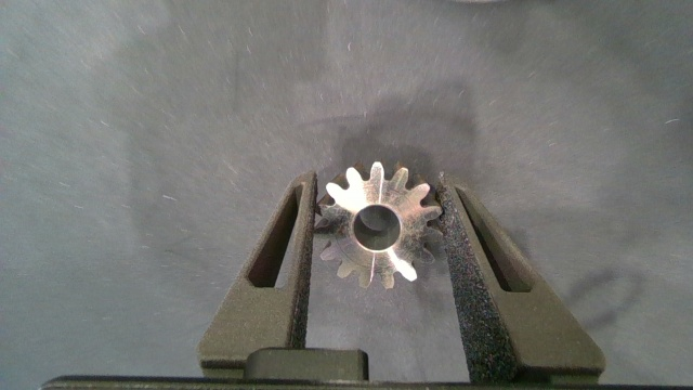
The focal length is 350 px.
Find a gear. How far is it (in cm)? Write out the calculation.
Pixel: (362, 242)
Edge pixels: (376, 275), (382, 167)
Size in pixels = sqrt((382 - 376)^2 + (275 - 167)^2) = 108 px
True size ≈ 3.9 cm
Depth = focal length * true size / size in pixels = 350 * 3.9 / 108 = 12.6 cm
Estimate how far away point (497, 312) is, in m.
0.072
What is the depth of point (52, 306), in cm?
17.5
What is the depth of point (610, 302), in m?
0.155
